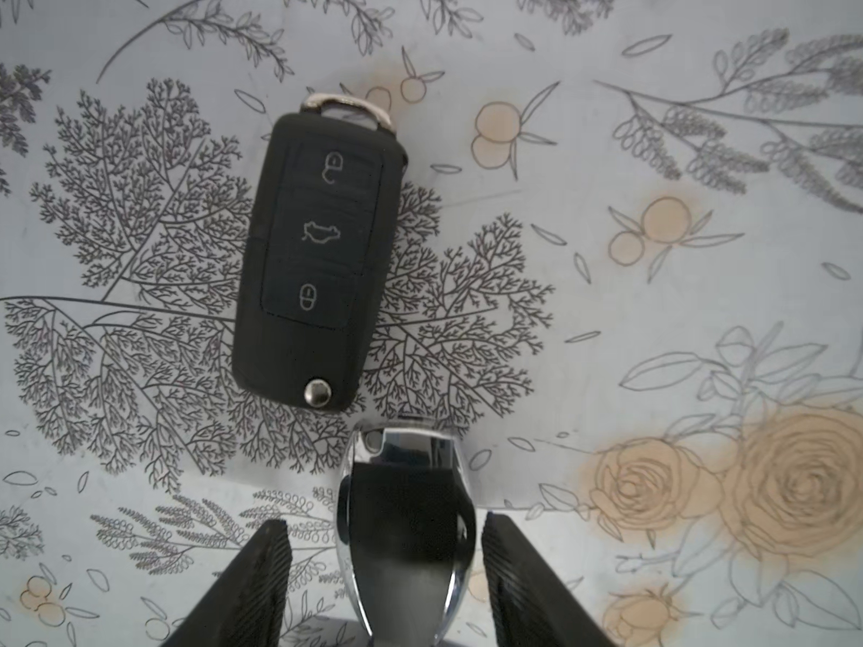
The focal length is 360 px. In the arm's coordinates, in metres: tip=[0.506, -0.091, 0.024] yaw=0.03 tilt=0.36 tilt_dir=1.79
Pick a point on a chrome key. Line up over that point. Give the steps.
Chrome key: pixel (409, 505)
Going straight down, the gripper lands at: (380, 531)
Gap right in the image ≈ 0.006 m
Gap up in the image ≈ 0.013 m
Image right, in the arm's axes = (cos(yaw), sin(yaw)) = (cos(0.03), sin(0.03)) = (1.000, 0.030)
Image up, in the arm's axes = (-sin(yaw), cos(yaw)) = (-0.030, 1.000)
Move = gap right × image right + gap up × image up = 0.006 × (1.000, 0.030) + 0.013 × (-0.030, 1.000) = (0.006, 0.013) m
Target = tip + move = (0.506, -0.091) + (0.006, 0.013) = (0.512, -0.078) m
Distance to move = √(0.006² + 0.013²) = 0.014 m
Already lined up (within 0.02 m)? 0.014 < 0.02, so yes
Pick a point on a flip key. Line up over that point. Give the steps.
Flip key: pixel (316, 258)
Going straight down, the gripper lands at: (380, 531)
Gap right in the image ≈ -0.014 m
Gap up in the image ≈ 0.065 m
Image right, in the arm's axes = (cos(yaw), sin(yaw)) = (cos(0.03), sin(0.03)) = (1.000, 0.030)
Image up, in the arm's axes = (-sin(yaw), cos(yaw)) = (-0.030, 1.000)
Move = gap right × image right + gap up × image up = -0.014 × (1.000, 0.030) + 0.065 × (-0.030, 1.000) = (-0.016, 0.065) m
Target = tip + move = (0.506, -0.091) + (-0.016, 0.065) = (0.490, -0.026) m
Distance to move = √((-0.016)² + 0.065²) = 0.067 m
Already lined up (within 0.02 m)? 0.067 ≥ 0.02, so no
